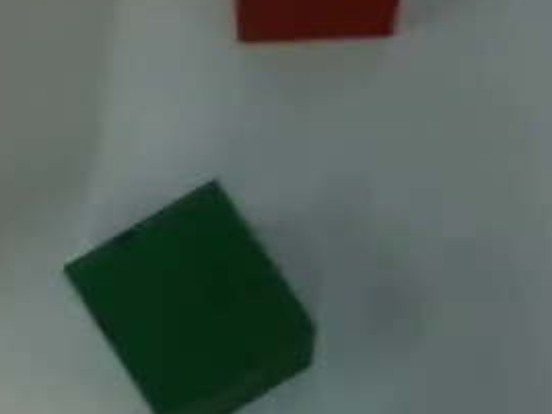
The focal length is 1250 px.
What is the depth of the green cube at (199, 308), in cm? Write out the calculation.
True span ≈ 4.8 cm
Opposite edges: (120, 359), (273, 262)
Span in pixels = √((273 − 120)² + (359 − 262)²) = 181 px
Distance = focal length × true span / span in pixels = 1250 × 4.8 / 181 = 33.1 cm
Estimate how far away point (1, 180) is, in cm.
38.8
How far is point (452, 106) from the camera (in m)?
0.39
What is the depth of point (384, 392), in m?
0.37
